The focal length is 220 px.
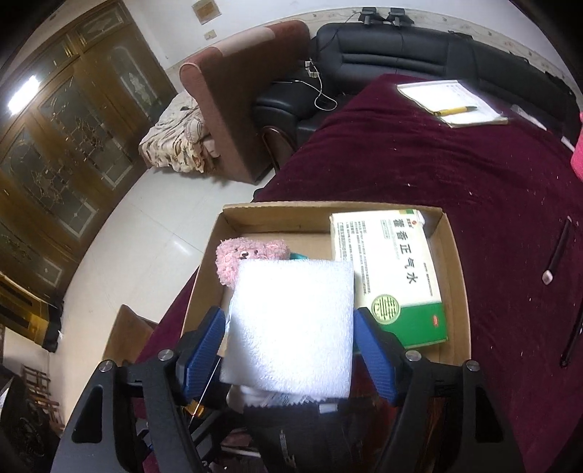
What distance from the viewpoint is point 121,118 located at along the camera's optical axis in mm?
1725

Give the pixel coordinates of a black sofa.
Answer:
[400, 51]

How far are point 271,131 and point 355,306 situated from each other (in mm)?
1218

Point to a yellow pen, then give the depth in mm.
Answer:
[450, 111], 255 mm

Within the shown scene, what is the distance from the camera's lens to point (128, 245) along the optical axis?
1626mm

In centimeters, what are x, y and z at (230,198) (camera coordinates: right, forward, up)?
(-39.0, 147.7, 36.0)

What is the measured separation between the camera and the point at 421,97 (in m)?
0.292

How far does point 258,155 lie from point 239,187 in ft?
0.967

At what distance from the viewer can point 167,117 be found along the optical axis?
1772 mm

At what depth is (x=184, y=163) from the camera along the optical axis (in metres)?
1.562

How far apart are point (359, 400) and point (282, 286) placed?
0.077 meters

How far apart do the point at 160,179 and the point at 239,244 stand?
2.368 m

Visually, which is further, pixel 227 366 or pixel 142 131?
pixel 142 131

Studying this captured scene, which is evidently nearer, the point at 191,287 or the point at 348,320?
the point at 348,320

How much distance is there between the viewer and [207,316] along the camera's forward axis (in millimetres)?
103

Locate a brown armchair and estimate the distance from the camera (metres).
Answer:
[237, 105], 0.986 metres

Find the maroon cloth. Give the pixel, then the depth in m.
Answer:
(455,174), 0.204 m

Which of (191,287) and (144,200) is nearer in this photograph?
(191,287)

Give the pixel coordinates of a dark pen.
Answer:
[560, 250]

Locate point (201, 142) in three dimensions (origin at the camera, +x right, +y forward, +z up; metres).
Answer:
(-0.555, 1.244, 0.696)

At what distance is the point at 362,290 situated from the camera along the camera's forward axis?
128mm

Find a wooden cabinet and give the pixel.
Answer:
(65, 145)

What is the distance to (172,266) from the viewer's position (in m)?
1.330
